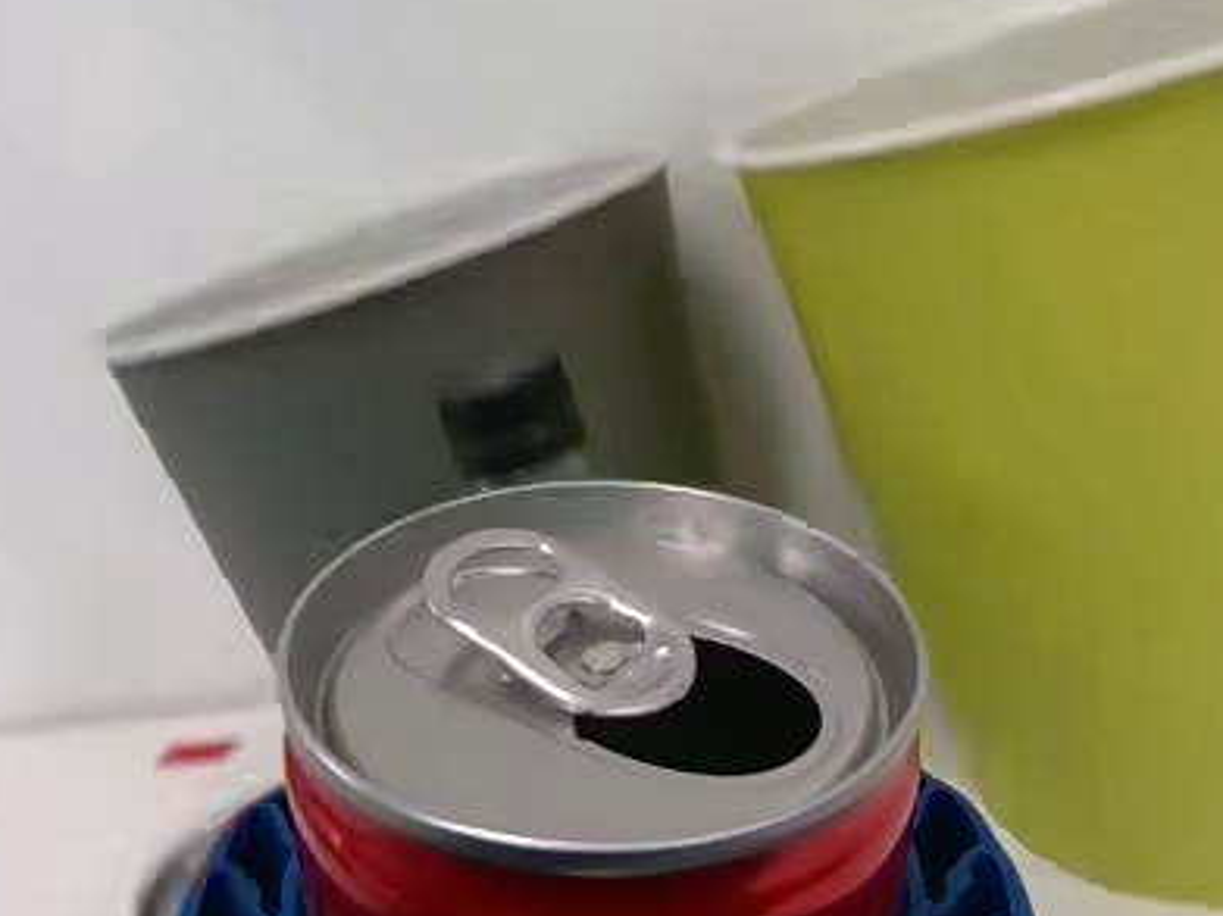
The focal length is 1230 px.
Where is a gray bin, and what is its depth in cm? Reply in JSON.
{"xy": [301, 411], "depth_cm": 33.7}
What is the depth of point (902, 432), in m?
0.322
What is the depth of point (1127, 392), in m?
0.280
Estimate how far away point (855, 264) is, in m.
0.301
